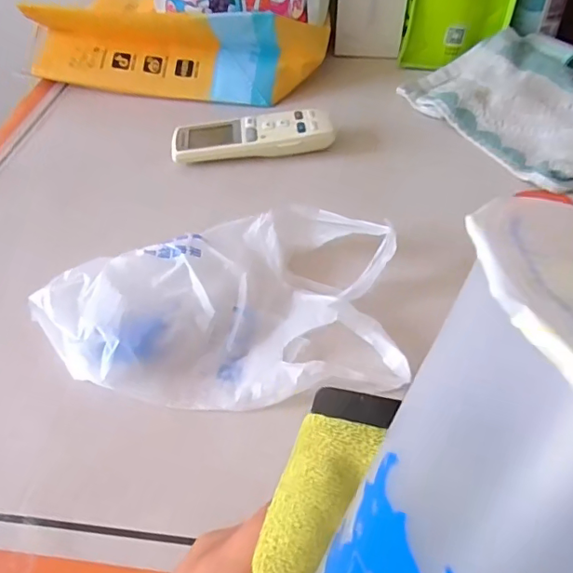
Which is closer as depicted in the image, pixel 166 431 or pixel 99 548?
pixel 99 548

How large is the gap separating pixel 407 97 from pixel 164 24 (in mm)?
276

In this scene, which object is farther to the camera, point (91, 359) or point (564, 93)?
point (564, 93)

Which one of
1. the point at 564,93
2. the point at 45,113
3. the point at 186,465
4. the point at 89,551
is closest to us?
the point at 89,551

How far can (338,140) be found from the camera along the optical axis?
19.34 inches

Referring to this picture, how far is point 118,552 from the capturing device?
0.939ft

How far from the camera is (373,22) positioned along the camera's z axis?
0.61 m

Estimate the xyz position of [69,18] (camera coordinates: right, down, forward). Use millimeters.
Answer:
(-238, -294, 572)

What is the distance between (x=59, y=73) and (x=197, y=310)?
39.5cm

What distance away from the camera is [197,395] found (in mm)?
326

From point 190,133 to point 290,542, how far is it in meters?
0.42

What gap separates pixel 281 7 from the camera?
56.8 cm

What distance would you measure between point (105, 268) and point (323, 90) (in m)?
0.36

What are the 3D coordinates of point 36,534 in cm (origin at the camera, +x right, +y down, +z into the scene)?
(-13.1, 13.0, 27.4)

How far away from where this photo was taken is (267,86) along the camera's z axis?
0.56 m

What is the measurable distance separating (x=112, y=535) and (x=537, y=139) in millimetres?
480

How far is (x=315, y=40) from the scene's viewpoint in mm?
563

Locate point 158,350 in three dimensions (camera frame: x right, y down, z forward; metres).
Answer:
(-0.081, 0.040, 0.331)

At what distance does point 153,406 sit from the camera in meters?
0.32

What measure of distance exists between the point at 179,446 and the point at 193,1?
0.48m

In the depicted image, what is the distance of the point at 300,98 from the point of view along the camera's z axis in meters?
0.58

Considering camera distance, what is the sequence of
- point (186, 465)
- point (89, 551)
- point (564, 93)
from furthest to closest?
point (564, 93), point (186, 465), point (89, 551)
